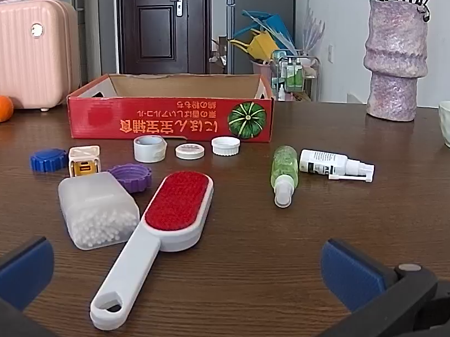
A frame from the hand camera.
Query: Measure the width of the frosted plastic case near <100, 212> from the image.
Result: Roughly 67 mm
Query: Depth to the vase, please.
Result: Roughly 689 mm
